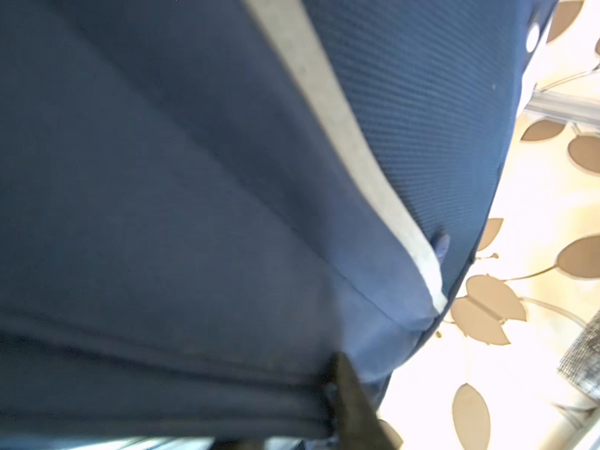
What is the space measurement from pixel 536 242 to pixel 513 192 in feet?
0.40

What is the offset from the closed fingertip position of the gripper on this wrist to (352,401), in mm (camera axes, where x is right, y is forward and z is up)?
(14, -25, 5)

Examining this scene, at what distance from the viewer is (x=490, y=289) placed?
595mm

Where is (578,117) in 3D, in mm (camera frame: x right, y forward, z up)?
(638, 562, 230)

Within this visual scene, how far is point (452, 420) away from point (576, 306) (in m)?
0.35

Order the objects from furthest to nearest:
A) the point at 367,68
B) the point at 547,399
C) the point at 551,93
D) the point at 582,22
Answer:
the point at 551,93 > the point at 547,399 > the point at 582,22 > the point at 367,68

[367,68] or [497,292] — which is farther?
[497,292]

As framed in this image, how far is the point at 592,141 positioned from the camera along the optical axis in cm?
55.3

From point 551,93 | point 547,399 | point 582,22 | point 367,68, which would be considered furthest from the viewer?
point 551,93

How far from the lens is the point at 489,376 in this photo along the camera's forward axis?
0.56m

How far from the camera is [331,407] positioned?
83 millimetres

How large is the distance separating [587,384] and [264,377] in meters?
0.59

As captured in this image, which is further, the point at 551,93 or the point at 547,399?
the point at 551,93

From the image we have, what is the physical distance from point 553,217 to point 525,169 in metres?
0.12

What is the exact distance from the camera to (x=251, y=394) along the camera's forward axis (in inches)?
2.80

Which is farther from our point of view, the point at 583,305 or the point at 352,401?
the point at 583,305

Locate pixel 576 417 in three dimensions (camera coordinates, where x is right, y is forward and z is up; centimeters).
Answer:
(53.6, 47.3, -34.7)

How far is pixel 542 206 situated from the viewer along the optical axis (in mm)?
576

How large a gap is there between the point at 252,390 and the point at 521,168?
805 mm

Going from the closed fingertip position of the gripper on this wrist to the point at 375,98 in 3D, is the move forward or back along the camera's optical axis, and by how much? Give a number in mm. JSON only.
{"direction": "back", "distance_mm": 35}

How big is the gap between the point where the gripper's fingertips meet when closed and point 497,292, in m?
0.69

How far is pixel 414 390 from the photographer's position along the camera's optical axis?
63.1 centimetres

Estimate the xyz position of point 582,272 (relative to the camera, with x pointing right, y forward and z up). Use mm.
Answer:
(596, 515, -94)

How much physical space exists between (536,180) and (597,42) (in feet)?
0.84

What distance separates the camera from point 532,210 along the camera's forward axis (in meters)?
0.58

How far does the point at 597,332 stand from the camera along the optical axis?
413 mm

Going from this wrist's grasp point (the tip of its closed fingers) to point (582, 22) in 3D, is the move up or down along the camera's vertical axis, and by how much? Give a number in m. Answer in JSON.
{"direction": "up", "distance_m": 0.386}
